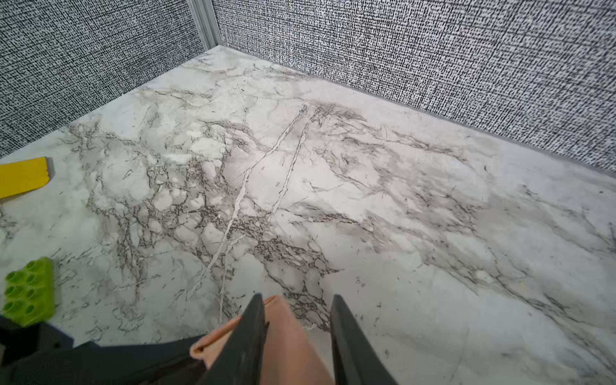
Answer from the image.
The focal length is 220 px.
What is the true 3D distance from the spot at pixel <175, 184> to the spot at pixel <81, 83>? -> ~359 millimeters
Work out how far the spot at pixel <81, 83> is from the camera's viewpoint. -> ~431 millimeters
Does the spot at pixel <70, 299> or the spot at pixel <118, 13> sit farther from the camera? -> the spot at pixel <118, 13>
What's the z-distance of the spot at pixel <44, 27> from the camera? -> ~367 millimeters
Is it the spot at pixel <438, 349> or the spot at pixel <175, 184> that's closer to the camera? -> the spot at pixel <438, 349>
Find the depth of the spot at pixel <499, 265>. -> ~205 millimeters
